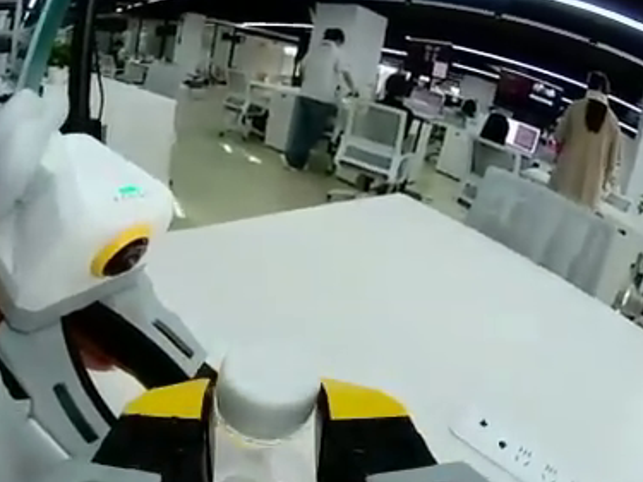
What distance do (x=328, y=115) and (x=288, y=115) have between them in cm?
69.3

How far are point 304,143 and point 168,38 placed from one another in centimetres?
291.3

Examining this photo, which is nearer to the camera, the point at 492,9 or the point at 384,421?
the point at 384,421

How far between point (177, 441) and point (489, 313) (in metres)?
0.55

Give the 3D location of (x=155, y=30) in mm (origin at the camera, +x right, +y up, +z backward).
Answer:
(-2373, 3171, -4314)

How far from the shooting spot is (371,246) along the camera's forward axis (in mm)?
641

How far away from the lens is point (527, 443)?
0.29 meters

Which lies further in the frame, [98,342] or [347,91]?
[347,91]

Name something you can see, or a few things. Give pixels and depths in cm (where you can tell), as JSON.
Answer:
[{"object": "bottle", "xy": [256, 479], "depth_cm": 22.3}, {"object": "power strip", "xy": [537, 470]}]

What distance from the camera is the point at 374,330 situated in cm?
42.6

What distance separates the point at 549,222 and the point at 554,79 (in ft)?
16.70

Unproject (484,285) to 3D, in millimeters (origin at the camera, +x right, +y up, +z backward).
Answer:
(296, -82, -603)

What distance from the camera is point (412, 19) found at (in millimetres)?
4922

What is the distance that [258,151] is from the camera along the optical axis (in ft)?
13.46

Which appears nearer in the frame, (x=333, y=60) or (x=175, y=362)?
(x=175, y=362)

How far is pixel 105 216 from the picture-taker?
98 mm

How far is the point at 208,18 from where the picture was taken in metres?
4.53

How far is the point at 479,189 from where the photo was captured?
3.119 ft
